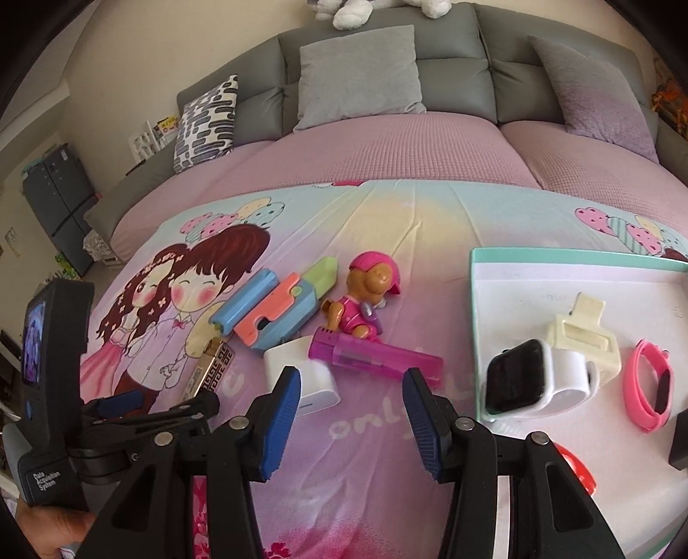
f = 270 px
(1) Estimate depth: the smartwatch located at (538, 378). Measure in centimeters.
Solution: 8.6
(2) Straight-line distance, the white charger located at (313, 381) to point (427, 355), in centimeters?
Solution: 6.9
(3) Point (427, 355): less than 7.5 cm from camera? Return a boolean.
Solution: False
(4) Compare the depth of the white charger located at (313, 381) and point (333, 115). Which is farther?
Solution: point (333, 115)
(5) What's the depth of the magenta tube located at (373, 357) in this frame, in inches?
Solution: 5.9
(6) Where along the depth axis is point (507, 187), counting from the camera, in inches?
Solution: 10.5
